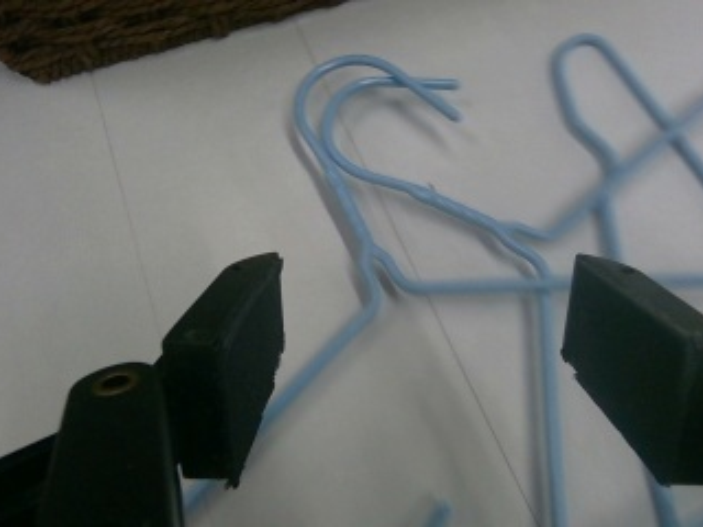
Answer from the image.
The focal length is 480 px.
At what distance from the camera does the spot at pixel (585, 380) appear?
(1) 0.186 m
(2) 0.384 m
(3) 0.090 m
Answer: (3)
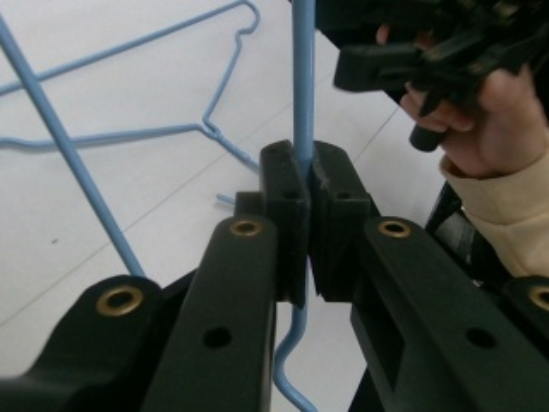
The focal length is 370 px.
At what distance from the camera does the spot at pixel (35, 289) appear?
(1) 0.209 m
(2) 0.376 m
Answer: (1)
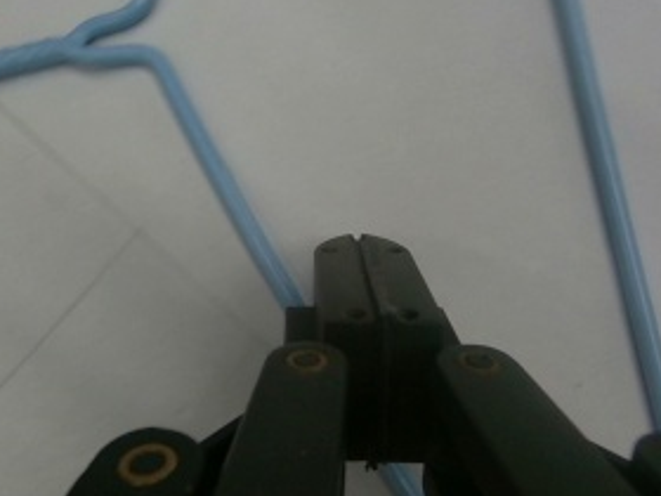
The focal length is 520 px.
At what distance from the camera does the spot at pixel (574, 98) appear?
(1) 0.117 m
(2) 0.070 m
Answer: (1)
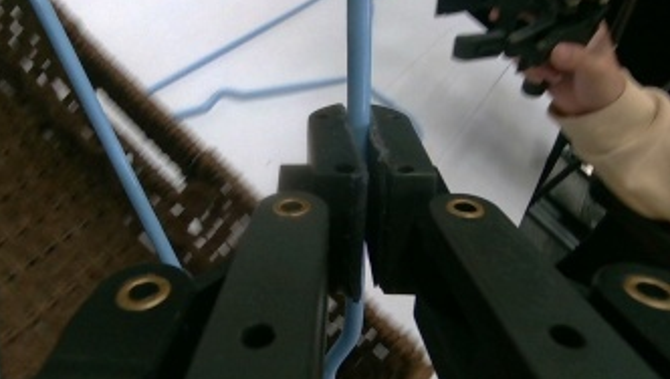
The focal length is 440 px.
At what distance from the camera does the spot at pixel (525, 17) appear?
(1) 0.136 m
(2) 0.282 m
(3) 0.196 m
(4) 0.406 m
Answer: (4)
